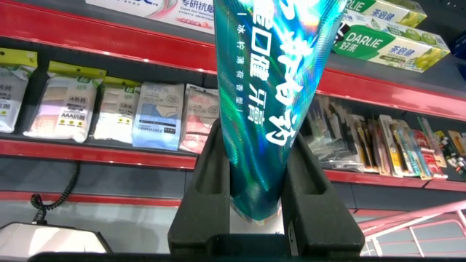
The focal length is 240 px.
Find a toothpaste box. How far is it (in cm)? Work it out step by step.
Pixel: (374, 40)
Endpoints: (387, 64), (398, 24)
Size in pixels = √((398 − 387)² + (64 − 24)²) = 41 px
Actual size ≈ 6.3 cm
Depth = focal length × actual size / size in pixels = 240 × 6.3 / 41 = 36.9 cm
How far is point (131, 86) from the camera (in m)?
0.707
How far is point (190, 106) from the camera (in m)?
0.707
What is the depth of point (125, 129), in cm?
64.3
